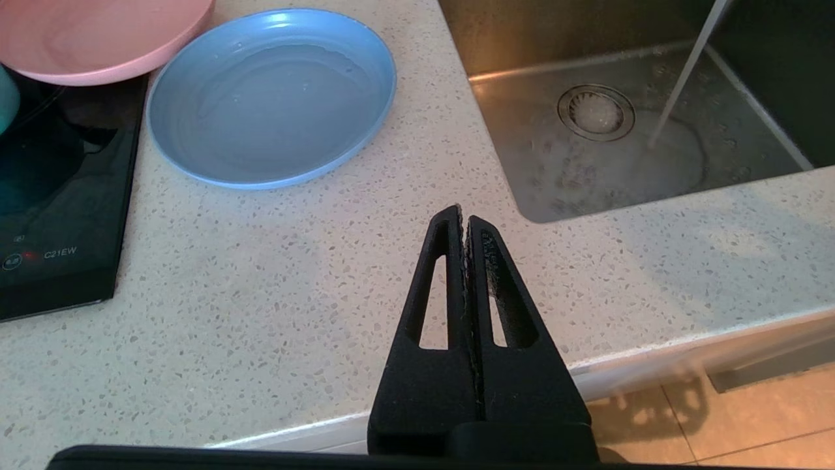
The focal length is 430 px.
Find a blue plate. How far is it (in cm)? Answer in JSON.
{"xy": [270, 98], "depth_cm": 38.0}
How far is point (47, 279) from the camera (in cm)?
31.0
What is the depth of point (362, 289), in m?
0.295
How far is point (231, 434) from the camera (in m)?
0.256
